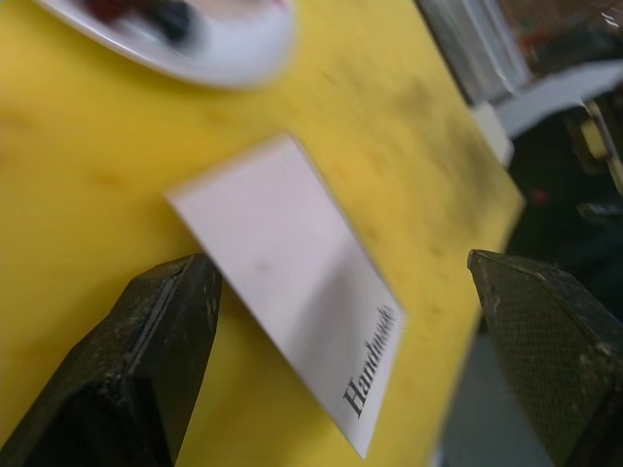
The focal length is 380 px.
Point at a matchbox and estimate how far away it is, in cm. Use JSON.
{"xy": [291, 337], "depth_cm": 9.4}
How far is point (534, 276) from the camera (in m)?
0.07
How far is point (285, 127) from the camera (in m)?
0.14
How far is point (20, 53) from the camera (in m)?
0.08
